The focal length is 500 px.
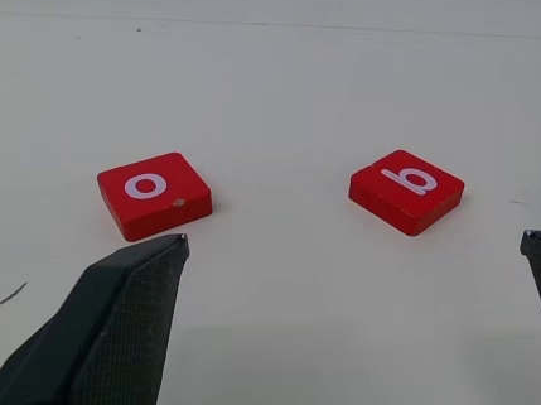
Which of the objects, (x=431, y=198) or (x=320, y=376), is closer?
(x=320, y=376)

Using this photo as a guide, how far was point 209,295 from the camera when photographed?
0.146 metres

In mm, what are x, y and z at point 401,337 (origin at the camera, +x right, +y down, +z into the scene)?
(36, 37, 135)

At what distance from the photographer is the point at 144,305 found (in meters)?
0.080

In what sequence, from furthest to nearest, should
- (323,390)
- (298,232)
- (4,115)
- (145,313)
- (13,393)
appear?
(4,115)
(298,232)
(323,390)
(145,313)
(13,393)

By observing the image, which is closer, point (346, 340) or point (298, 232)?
point (346, 340)

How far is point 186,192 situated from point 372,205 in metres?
0.067

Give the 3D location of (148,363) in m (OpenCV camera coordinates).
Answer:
(-0.019, 0.026, 0.080)

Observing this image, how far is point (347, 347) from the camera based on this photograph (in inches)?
5.19

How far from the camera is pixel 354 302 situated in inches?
5.79

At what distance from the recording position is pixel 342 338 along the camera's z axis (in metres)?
0.134

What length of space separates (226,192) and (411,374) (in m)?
0.096

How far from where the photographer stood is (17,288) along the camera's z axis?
15.1 cm

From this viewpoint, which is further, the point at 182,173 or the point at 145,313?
the point at 182,173

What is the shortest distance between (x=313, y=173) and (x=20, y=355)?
0.148 metres

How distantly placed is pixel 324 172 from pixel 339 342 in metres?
0.085

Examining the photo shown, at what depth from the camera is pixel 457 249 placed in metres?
0.168

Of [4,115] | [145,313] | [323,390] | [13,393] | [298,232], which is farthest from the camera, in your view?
[4,115]

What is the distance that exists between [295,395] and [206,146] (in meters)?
0.122

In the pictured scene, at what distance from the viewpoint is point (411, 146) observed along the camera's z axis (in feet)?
0.713

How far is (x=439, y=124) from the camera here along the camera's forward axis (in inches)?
9.20

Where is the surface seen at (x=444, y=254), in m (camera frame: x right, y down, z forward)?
(0.060, 0.018, 0.166)

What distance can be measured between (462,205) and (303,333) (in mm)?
91
